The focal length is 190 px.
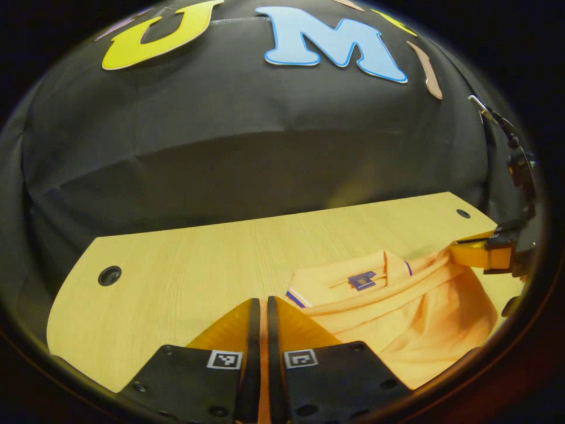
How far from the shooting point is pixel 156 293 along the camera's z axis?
183 millimetres

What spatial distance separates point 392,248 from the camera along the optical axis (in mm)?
266

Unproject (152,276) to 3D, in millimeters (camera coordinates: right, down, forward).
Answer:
(-185, 106, 209)

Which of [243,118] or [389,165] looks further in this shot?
[389,165]

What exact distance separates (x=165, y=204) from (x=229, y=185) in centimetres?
15.2

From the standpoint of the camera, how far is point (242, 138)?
0.313 metres

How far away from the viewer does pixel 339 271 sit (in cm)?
23.1

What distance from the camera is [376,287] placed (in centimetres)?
20.2

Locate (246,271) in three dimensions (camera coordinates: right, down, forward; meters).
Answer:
(-0.046, 0.089, 0.233)

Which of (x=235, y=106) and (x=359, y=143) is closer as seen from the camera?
(x=235, y=106)

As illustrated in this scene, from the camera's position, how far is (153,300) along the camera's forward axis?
173 millimetres

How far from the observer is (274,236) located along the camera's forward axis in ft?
1.000

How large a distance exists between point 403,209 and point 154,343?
0.521 metres

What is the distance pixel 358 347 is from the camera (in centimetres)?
6.1

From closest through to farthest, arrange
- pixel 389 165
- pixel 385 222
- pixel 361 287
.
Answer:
pixel 361 287 < pixel 385 222 < pixel 389 165

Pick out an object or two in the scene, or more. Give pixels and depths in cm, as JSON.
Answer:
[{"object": "orange shirt", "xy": [403, 321], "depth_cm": 14.6}]

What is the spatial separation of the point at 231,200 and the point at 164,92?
295mm

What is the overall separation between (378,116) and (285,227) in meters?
0.339
